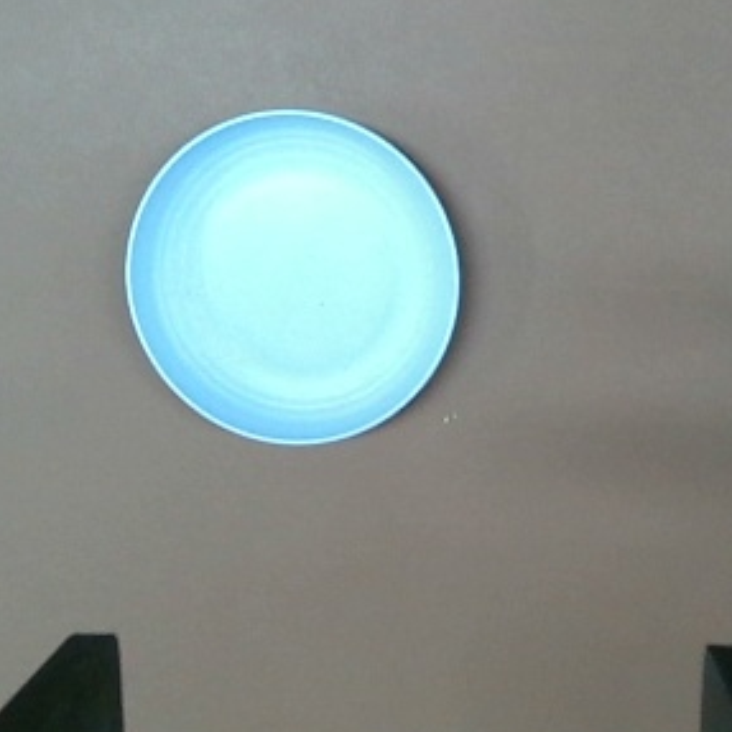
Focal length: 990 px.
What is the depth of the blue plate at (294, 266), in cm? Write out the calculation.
Physical size ≈ 19.8 cm
Opposite edges: (292, 110), (292, 442)
Size in the image = 442 - 110 = 332 px
Depth = focal length · physical size / size in the image = 990 · 19.8 / 332 = 59.0 cm
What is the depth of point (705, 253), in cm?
59.4
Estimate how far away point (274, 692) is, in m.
0.66
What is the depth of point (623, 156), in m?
0.59
